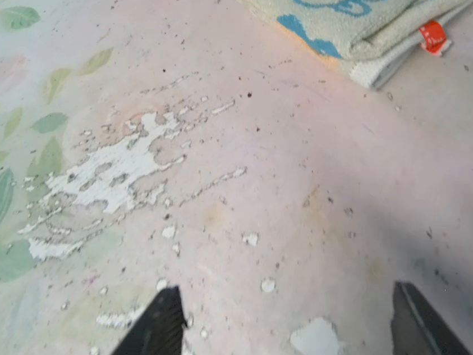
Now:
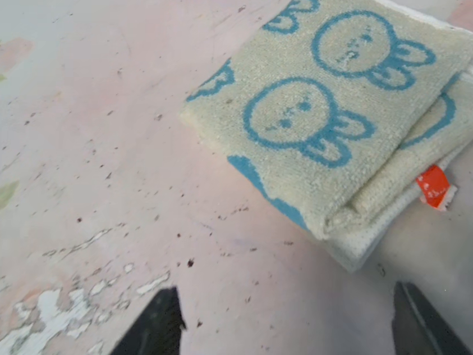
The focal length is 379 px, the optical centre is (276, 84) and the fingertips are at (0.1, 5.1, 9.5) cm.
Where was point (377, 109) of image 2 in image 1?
out of view
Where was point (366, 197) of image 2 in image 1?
[380, 36]
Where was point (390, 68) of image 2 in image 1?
out of view
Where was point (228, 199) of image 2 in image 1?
[275, 55]
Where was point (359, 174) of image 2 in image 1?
[377, 19]
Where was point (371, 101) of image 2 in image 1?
out of view
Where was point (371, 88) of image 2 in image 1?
out of view
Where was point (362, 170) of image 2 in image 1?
[379, 17]
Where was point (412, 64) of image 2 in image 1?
out of view
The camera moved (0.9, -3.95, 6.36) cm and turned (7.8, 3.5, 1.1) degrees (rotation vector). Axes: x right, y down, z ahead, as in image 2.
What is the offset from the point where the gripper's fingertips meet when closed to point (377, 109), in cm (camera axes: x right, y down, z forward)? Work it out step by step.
In image 1: out of view, so can't triangulate
Estimated depth ≈ 18.8 cm
Right of the camera = (x − centre x) × depth ÷ focal length = (377 − 276) × 18.8 ÷ 379 = 5.0 cm
Down from the camera = (y − centre y) × depth ÷ focal length = (109 − 84) × 18.8 ÷ 379 = 1.2 cm
From the fingertips = (right, down, depth) − fingertips = (5.0, 1.2, 18.8) − (0.1, 5.1, 9.5) = (4.9, -3.9, 9.3) cm
Would closing now pinch that exact spot? no
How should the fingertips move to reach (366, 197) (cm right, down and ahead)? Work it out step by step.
In image 1: (380, 36)
Lens distortion: small, but non-square pixels can throw off triangulation
Estimated depth ≈ 15.8 cm
Right of the camera ≈ 3.7 cm
Down from the camera ≈ 4.4 cm
From the fingertips = (right, down, depth) − fingertips = (3.7, 4.4, 15.8) − (0.1, 5.1, 9.5) = (3.6, -0.7, 6.3) cm
Would closing now pinch that exact spot? no
